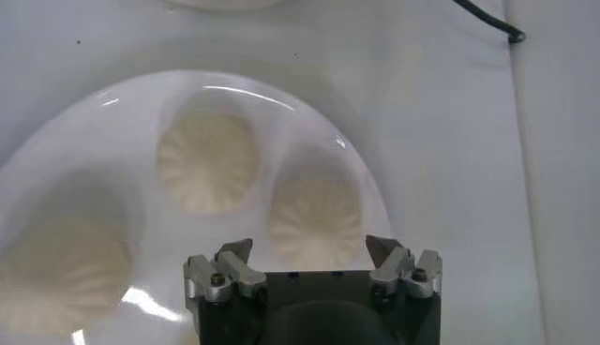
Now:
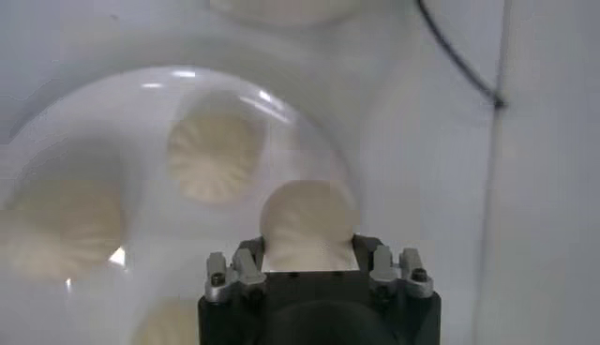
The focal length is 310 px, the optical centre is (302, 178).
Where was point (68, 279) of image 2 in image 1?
[79, 330]
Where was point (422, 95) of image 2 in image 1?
[424, 48]
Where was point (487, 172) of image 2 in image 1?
[517, 118]
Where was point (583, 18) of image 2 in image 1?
out of view
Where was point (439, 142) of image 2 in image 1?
[454, 95]
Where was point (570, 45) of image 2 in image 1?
out of view
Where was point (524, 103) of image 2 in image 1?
[542, 32]
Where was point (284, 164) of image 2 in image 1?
[288, 155]
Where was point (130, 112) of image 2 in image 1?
[109, 134]
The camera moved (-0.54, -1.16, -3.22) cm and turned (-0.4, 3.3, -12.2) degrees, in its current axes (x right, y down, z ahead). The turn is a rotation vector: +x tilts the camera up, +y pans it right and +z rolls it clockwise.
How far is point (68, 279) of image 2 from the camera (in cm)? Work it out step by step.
Match in image 1: (79, 330)
Lens distortion: small
Corrected for the turn = (79, 330) rotated by (0.4, -3.3, 12.2) degrees = (23, 280)
Parallax in x = 23 - 68 = -45 px
Pixels from centre = 23 - 302 = -279 px
Depth = (focal length * move right - pixels from centre * move ahead) / parallax = (310 * (-0.54) - (-279) * (-3.22)) / (-45) = (-167.4 - 898.38) / (-45) = -1065.78 / (-45) = 23.7 cm
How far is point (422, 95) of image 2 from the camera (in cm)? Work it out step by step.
Match in image 1: (424, 48)
Lens distortion: small
Corrected for the turn = (424, 48) rotated by (0.4, -3.3, 12.2) degrees = (428, 75)
Parallax in y = 75 - 95 = -20 px
Pixels from centre = 75 - 178 = -103 px
Depth = (focal length * move down - pixels from centre * move ahead) / parallax = (310 * (-1.16) - (-103) * (-3.22)) / (-20) = (-359.6 - 331.66) / (-20) = -691.26 / (-20) = 34.6 cm
